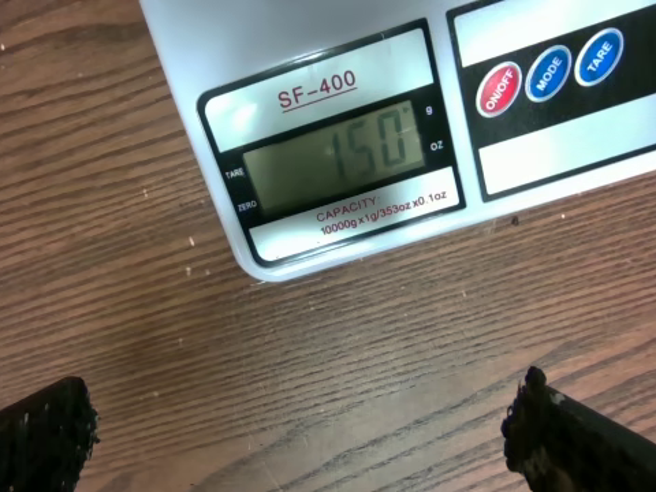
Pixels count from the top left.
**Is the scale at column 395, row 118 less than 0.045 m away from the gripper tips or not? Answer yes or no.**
No.

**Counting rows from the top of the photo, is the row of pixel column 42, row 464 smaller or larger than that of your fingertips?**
Larger.

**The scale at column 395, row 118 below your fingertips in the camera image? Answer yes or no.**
No.

